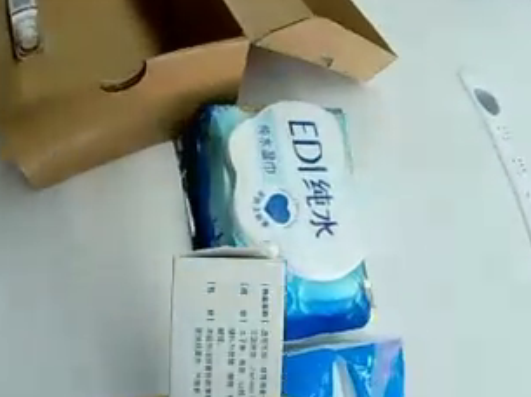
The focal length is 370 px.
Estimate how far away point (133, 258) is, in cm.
23.3
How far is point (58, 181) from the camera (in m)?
0.241
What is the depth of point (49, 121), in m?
0.176
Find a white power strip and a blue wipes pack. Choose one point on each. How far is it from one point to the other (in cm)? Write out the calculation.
White power strip: at (504, 127), depth ≈ 32.7 cm
Blue wipes pack: at (267, 173), depth ≈ 19.1 cm
Offset across the image ≈ 32.0 cm
Depth offset = 32.7 - 19.1 = 13.6 cm
Straight-line distance = sqrt(offset across the image^2 + depth offset^2) = sqrt(32.0^2 + 13.6^2) = 34.8 cm
